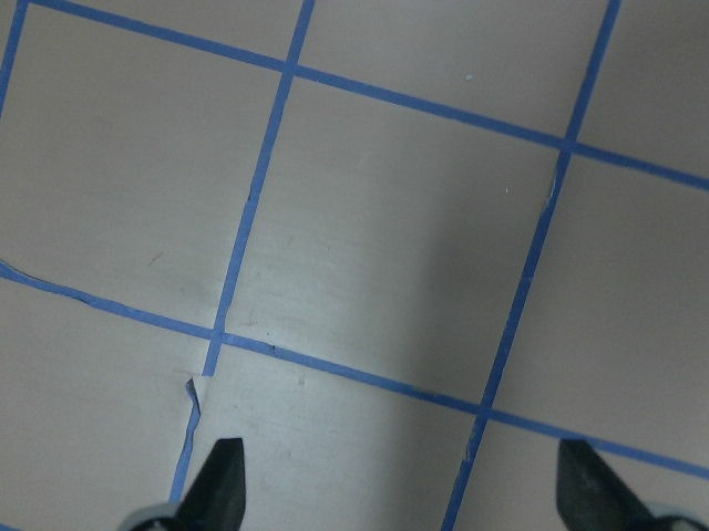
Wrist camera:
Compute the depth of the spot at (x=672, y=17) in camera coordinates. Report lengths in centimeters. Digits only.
42

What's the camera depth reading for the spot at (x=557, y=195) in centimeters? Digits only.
44

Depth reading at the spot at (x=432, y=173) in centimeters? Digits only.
44

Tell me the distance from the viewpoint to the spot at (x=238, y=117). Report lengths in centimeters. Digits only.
44

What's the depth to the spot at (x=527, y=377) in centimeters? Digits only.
45

